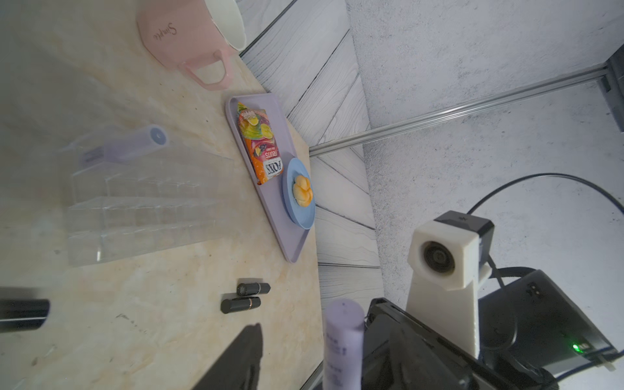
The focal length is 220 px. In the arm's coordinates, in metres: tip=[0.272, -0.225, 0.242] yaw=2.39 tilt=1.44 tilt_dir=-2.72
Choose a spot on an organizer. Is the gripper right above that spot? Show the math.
Organizer: at (151, 208)
Going straight down, the gripper lands at: (16, 357)
Error right in the picture ≈ 0.024 m
Error up in the picture ≈ 0.139 m
Picture right, in the arm's axes = (cos(yaw), sin(yaw)) = (cos(2.39), sin(2.39)) = (-0.731, 0.683)
Picture up, in the arm's axes = (-sin(yaw), cos(yaw)) = (-0.683, -0.731)
Move = error right × picture right + error up × picture up = 0.024 × (-0.731, 0.683) + 0.139 × (-0.683, -0.731) = (-0.112, -0.085) m
Target = tip + move = (0.272, -0.225) + (-0.112, -0.085) = (0.160, -0.310) m
Length of the move = √((-0.112)² + (-0.085)²) = 0.141 m
Lined up (within 0.02 m)? 0.141 ≥ 0.02, so no
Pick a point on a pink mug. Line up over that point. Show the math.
Pink mug: at (189, 37)
Going straight down, the gripper lands at: (16, 357)
Error right in the picture ≈ -0.075 m (measured in the arm's xy plane; from this camera angle, the point appears right of the landing spot)
Error up in the picture ≈ 0.278 m
Picture right, in the arm's axes = (cos(yaw), sin(yaw)) = (cos(2.39), sin(2.39)) = (-0.731, 0.683)
Picture up, in the arm's axes = (-sin(yaw), cos(yaw)) = (-0.683, -0.731)
Move = error right × picture right + error up × picture up = -0.075 × (-0.731, 0.683) + 0.278 × (-0.683, -0.731) = (-0.135, -0.254) m
Target = tip + move = (0.272, -0.225) + (-0.135, -0.254) = (0.137, -0.479) m
Length of the move = √((-0.135)² + (-0.254)²) = 0.288 m
Lined up before the move (within 0.02 m)? 0.288 ≥ 0.02, so no
